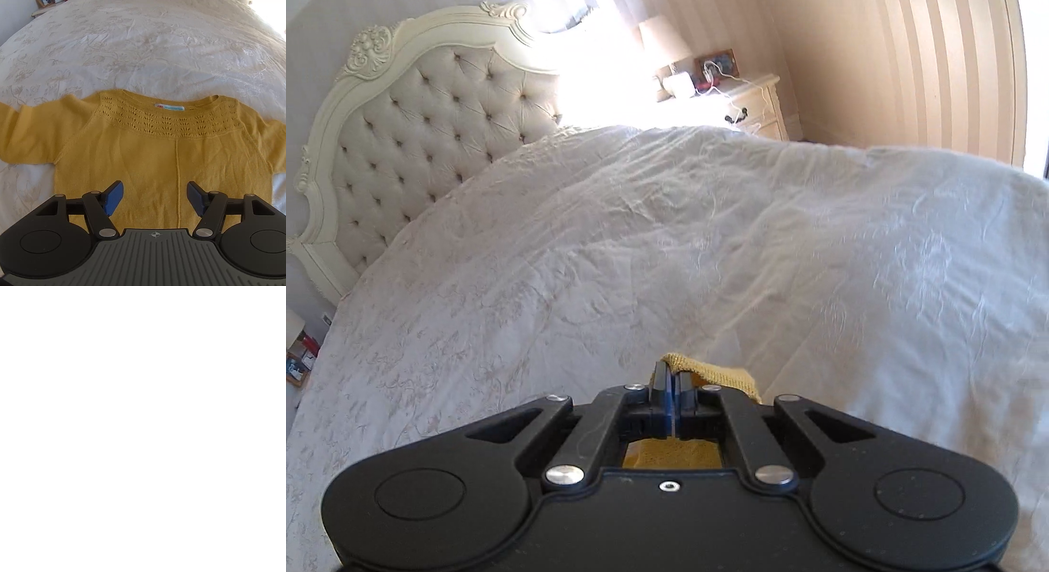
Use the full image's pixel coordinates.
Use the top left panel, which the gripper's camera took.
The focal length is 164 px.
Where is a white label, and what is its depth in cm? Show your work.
Pixel: (168, 107)
Edges: (154, 105), (185, 109)
Size in the image = √((185 − 154)² + (109 − 105)²) = 31 px
Physical size ≈ 6.4 cm
Distance from the camera = focal length × physical size / size in the image = 164 × 6.4 / 31 = 33.9 cm
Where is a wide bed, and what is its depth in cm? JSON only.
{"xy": [157, 55], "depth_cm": 40.7}
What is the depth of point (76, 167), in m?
0.256
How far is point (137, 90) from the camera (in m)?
0.345
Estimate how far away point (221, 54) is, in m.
0.462
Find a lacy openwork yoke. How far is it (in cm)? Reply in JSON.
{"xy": [168, 123], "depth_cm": 30.9}
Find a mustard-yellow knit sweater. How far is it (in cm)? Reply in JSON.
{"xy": [157, 154], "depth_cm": 28.1}
